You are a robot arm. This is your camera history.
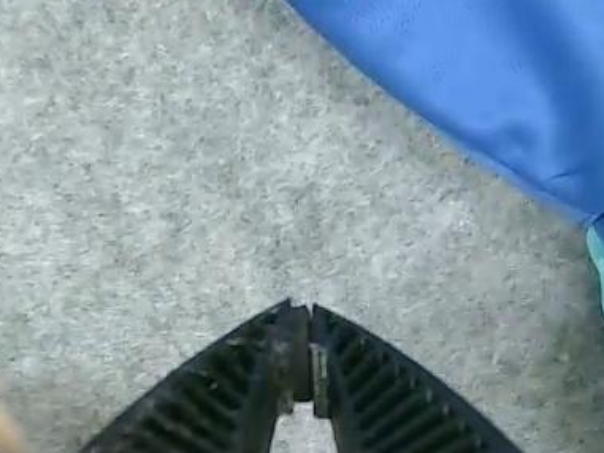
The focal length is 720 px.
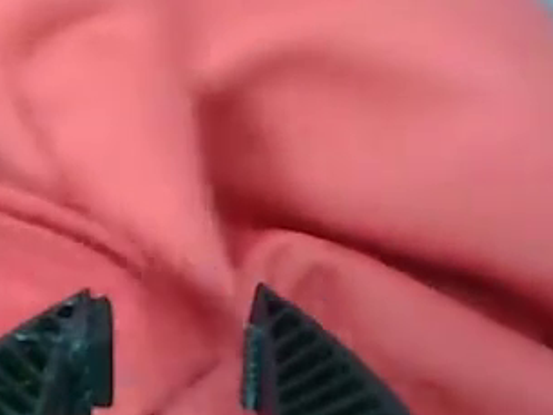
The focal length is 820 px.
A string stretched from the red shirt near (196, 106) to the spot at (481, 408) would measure 0.077 meters.
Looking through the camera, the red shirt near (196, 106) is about 0.155 meters away.
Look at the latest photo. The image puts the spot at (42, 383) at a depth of 0.107 meters.
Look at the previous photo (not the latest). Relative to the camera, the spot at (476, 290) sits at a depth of 0.215 meters.
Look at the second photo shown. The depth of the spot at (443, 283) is 0.163 meters.
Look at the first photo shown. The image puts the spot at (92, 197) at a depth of 0.199 meters.
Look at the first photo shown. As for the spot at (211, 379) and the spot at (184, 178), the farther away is the spot at (184, 178).
